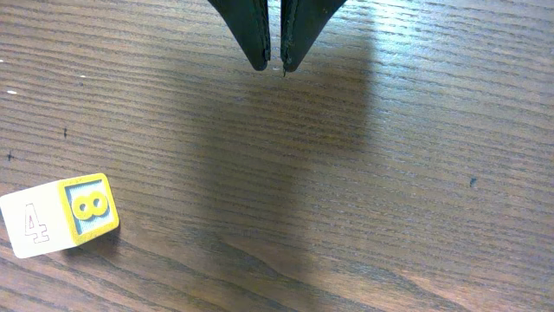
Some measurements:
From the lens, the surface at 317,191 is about 132 millimetres away.
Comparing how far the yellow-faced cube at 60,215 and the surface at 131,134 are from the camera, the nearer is the yellow-faced cube at 60,215.
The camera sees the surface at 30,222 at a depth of 121 millimetres.
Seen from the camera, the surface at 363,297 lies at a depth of 133 millimetres.
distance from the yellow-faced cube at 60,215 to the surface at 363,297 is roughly 141 millimetres
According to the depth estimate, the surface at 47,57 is 147 millimetres from the camera.
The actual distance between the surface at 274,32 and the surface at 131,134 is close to 88 millimetres.
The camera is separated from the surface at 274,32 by 128 millimetres.
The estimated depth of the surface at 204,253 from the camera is 143 millimetres.
